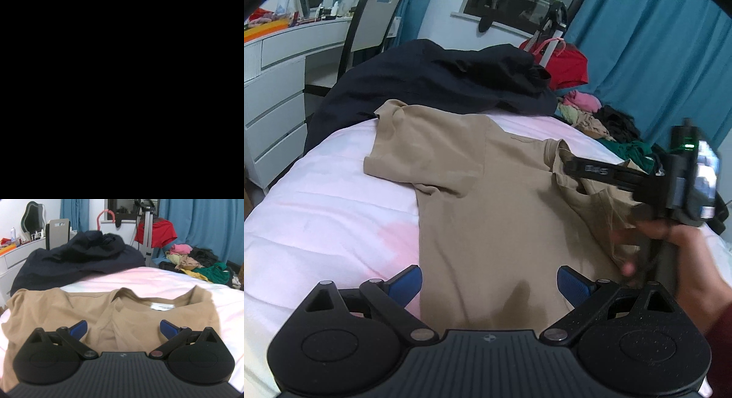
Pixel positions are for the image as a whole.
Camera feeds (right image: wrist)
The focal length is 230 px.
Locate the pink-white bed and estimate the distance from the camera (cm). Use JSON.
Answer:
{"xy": [320, 214], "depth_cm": 17.3}

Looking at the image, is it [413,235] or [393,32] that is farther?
[393,32]

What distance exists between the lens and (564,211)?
28.7 cm

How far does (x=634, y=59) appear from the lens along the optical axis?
1.04m

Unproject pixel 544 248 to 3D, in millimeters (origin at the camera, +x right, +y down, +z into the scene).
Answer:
(56, 38, 239)

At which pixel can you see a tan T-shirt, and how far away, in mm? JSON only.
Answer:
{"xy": [488, 195], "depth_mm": 258}

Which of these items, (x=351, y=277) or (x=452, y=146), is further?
(x=452, y=146)

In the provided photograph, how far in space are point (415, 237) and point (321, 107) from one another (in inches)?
12.61

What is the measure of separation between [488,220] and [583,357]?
19.5cm

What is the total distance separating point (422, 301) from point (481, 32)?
1642mm

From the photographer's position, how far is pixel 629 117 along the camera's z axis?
1290 millimetres

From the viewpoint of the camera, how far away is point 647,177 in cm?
17.7

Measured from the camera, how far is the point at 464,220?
0.757 feet

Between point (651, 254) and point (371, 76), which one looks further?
point (371, 76)

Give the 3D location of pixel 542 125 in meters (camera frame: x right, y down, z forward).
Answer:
(0.118, -0.200, 0.488)

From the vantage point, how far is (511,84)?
397 millimetres

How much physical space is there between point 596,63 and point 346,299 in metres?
1.61

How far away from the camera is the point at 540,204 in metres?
0.28

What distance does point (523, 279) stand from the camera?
8.29 inches
